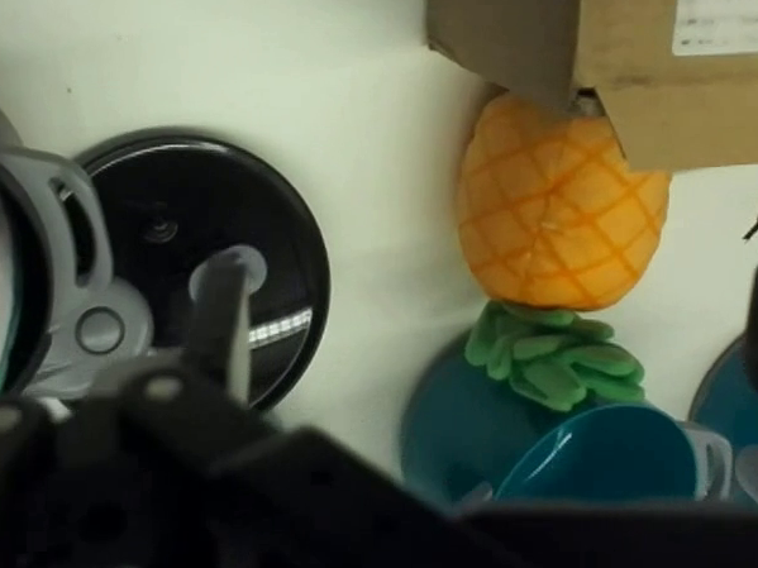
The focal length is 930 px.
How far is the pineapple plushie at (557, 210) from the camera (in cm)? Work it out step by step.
Real span ≈ 7.8 cm
Edge pixels: (458, 186), (659, 235)
Apparent span = √((659 - 458)² + (235 - 186)²) = 207 px
Distance = focal length × real span / apparent span = 930 × 7.8 / 207 = 35.0 cm
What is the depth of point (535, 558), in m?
0.09
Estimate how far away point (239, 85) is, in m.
0.36
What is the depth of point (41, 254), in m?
0.28
